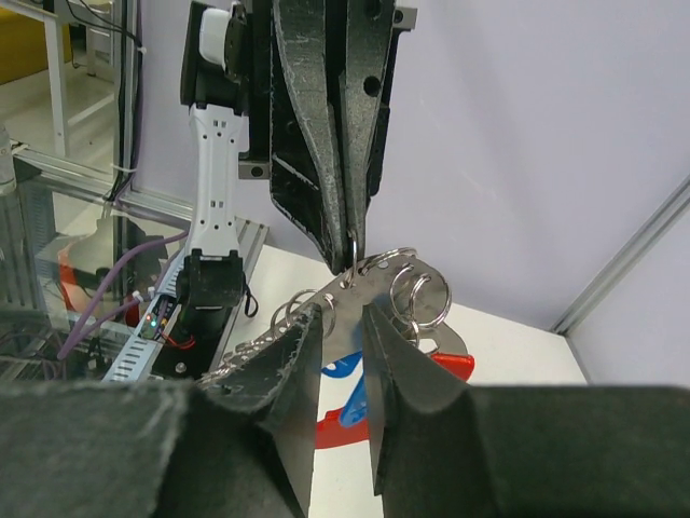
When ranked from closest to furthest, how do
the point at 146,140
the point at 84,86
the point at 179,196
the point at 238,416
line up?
1. the point at 238,416
2. the point at 146,140
3. the point at 179,196
4. the point at 84,86

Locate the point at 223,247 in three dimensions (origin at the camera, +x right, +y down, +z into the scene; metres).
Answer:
(-0.157, -0.018, 0.537)

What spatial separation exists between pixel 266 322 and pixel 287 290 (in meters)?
0.089

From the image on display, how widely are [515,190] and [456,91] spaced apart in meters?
0.228

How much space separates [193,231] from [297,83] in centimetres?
39.5

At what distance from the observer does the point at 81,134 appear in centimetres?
217.1

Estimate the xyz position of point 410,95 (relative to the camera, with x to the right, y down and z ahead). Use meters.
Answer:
(0.107, -0.281, 0.706)

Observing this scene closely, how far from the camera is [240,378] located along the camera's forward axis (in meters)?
0.081

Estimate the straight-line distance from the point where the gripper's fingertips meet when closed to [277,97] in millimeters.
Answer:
105

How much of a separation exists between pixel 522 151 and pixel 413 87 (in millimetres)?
232

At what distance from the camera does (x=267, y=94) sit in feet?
0.650

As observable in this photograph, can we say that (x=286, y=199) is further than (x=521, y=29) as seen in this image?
No

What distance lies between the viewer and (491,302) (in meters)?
0.970

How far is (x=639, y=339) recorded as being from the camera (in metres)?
0.793

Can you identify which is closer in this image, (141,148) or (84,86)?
(141,148)

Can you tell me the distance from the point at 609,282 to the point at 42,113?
2778 millimetres

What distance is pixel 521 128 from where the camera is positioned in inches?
28.75

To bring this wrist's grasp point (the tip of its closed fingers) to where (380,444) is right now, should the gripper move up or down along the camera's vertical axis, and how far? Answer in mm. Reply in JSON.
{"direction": "down", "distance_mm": 21}

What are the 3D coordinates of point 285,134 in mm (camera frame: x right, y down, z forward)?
(-29, -61, 199)

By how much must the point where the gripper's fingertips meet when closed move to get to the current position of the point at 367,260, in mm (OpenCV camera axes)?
(9, -18, 16)

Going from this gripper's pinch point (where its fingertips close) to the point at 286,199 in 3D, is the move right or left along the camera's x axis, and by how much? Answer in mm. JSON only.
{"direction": "left", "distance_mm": 28}

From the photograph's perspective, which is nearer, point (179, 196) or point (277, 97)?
point (277, 97)

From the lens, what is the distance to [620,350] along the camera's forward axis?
828 millimetres

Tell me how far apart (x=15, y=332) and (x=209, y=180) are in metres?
0.704

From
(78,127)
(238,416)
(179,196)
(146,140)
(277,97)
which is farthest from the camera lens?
(78,127)

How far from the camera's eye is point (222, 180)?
53.3 cm

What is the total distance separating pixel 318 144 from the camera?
16.9 cm
